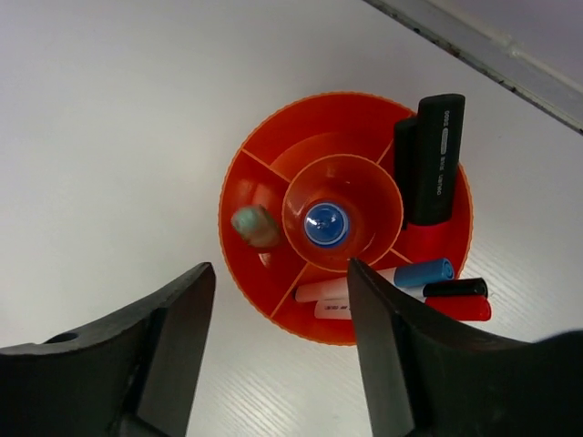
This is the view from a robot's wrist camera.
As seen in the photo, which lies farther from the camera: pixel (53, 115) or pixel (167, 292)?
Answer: pixel (53, 115)
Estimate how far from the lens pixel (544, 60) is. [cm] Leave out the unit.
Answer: 29.7
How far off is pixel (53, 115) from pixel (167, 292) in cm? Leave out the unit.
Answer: 34.0
